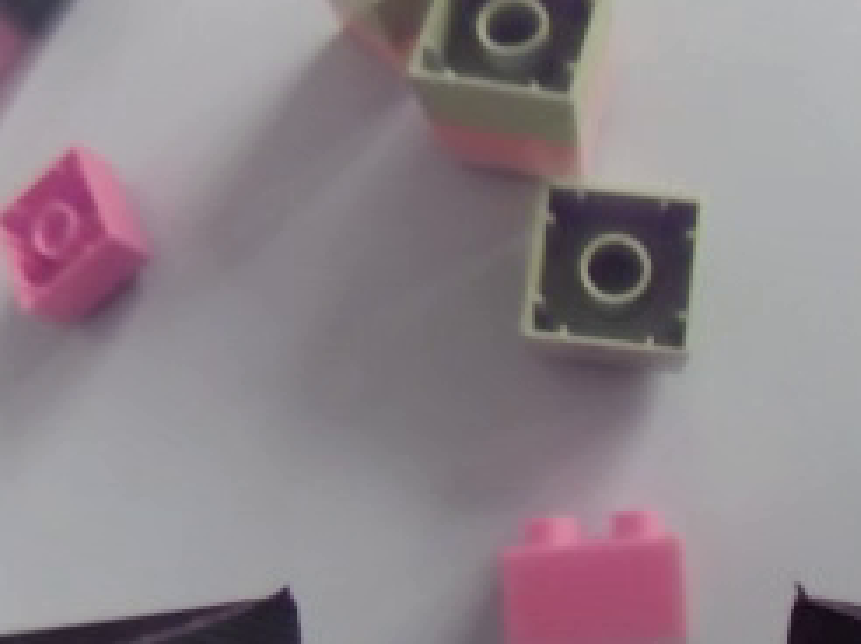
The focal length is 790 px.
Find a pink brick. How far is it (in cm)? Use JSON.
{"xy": [593, 589], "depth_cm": 13.2}
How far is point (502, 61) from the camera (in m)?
0.14
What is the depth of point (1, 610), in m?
0.18
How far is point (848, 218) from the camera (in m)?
0.17
